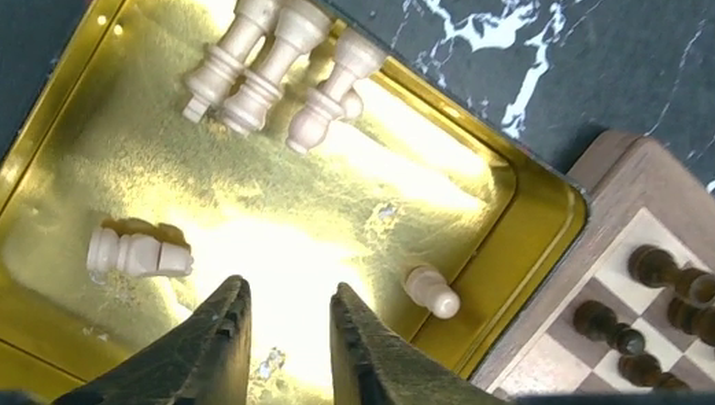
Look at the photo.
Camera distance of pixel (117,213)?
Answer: around 21.9 centimetres
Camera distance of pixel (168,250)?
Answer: around 21.4 centimetres
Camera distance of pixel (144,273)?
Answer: around 21.2 centimetres
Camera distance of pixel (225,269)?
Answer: around 23.3 centimetres
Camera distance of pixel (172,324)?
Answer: around 23.2 centimetres
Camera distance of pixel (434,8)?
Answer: around 23.4 centimetres
